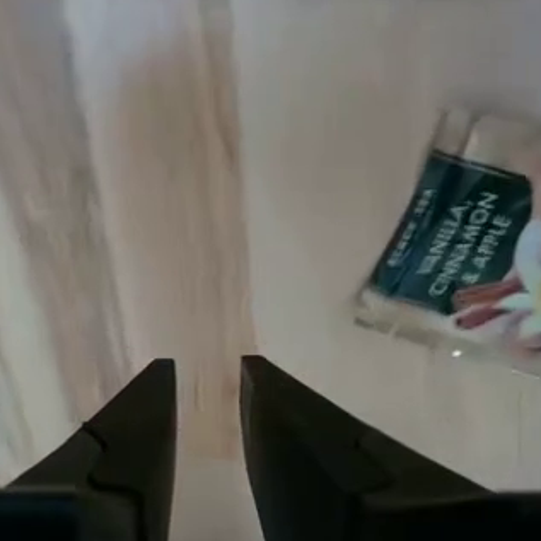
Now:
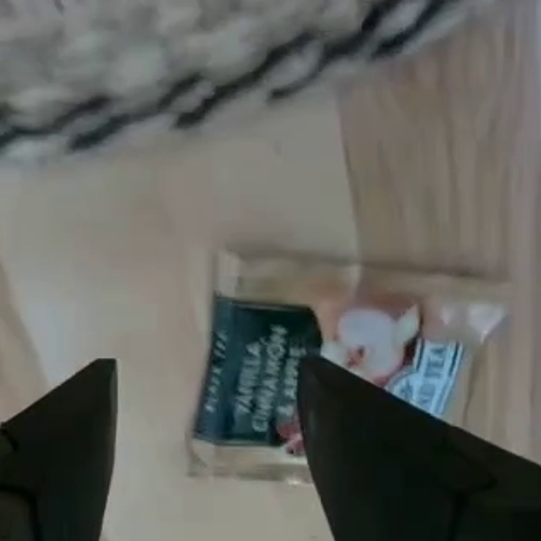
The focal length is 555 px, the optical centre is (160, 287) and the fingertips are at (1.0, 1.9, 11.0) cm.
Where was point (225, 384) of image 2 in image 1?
[416, 240]
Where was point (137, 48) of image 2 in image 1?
out of view
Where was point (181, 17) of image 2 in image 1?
out of view
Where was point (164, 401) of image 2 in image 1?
[352, 243]
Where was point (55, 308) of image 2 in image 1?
[274, 138]
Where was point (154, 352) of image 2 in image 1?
[354, 195]
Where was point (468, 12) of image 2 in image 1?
out of view
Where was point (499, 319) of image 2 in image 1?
out of view
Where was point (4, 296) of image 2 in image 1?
[230, 119]
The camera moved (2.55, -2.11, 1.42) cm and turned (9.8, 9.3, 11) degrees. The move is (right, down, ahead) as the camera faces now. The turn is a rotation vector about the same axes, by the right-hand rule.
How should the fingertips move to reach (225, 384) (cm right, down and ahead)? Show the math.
Match in image 1: (416, 240)
Lens distortion: small
Corrected for the turn = (416, 240) rotated by (-9.8, -9.3, -11) degrees = (309, 298)
Disparity in y = 298 - 384 = -86 px
Pixels from centre = 298 - 287 = 11 px
Depth = (focal length · move down - pixels from centre · move ahead) / disparity = (555 · (-2.11) - 11 · 1.42) / (-86) = (-1171.05 - 15.62) / (-86) = -1186.67 / (-86) = 13.8 cm
Right of the camera = (x - centre x) · depth / focal length = (225 - 160) · 13.8 / 555 = 1.6 cm
Down from the camera = (y - centre y) · depth / focal length = (384 - 287) · 13.8 / 555 = 2.4 cm
Offset = (right, down, depth) - fingertips = (1.6, 2.4, 13.8) - (1.0, 1.9, 11.0) = (0.6, 0.5, 2.8) cm
Between the fingers? no
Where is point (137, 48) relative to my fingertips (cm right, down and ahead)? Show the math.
Match in image 1: out of view, so can't triangulate
Depth ≈ 11.1 cm
Right of the camera = (x - centre x) · depth / focal length = (137 - 160) · 11.1 / 555 = -0.5 cm
Down from the camera = (y - centre y) · depth / focal length = (48 - 287) · 11.1 / 555 = -4.8 cm
Offset = (right, down, depth) - fingertips = (-0.5, -4.8, 11.1) - (1.0, 1.9, 11.0) = (-1.5, -6.7, 0.1) cm
Between the fingers? no
